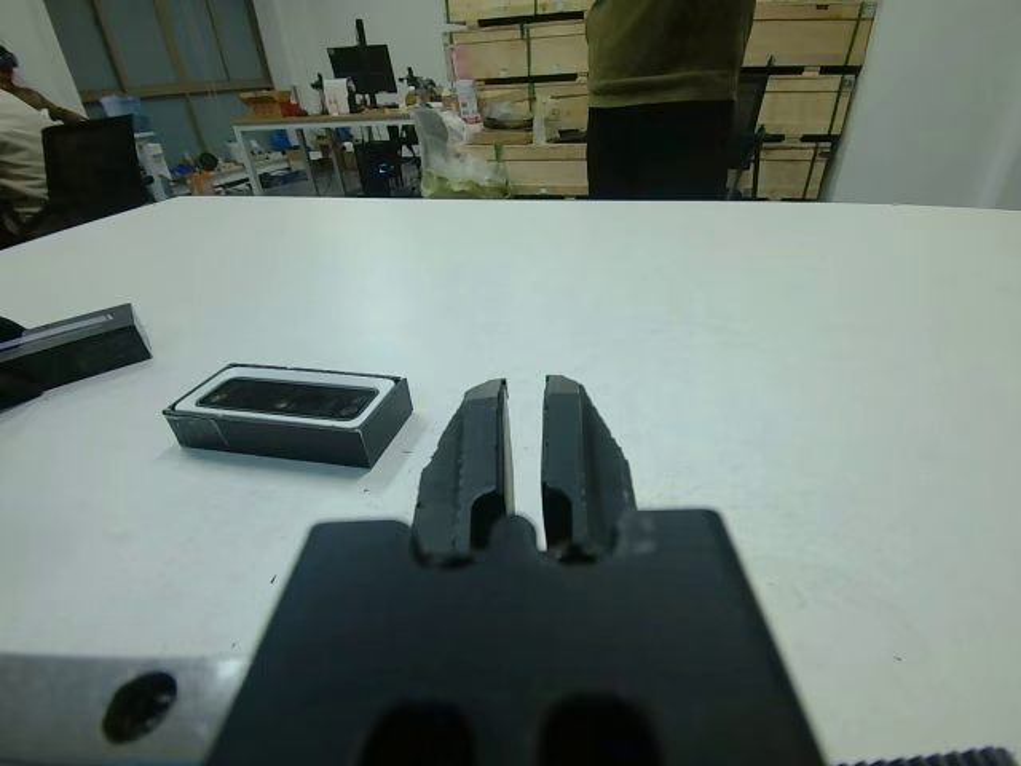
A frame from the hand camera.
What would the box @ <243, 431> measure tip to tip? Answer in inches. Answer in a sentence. Along its longest axis, the box @ <243, 431> measures 4.4 inches.
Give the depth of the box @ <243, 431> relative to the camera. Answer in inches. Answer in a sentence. The box @ <243, 431> appears at a camera distance of 8.9 inches.
